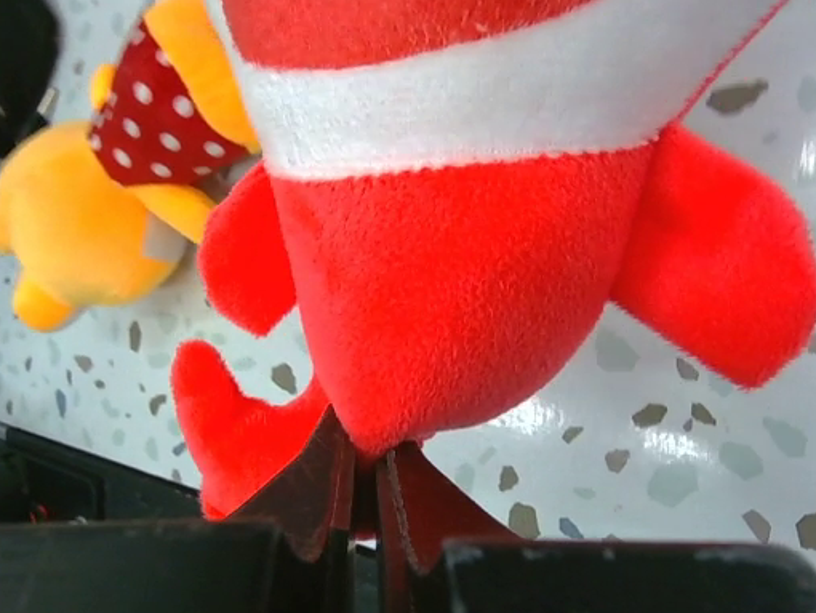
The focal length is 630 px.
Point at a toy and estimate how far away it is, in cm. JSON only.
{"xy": [482, 172], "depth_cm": 9.2}
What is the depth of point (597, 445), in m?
0.26
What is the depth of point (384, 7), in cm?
7.8
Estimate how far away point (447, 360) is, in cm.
10.2
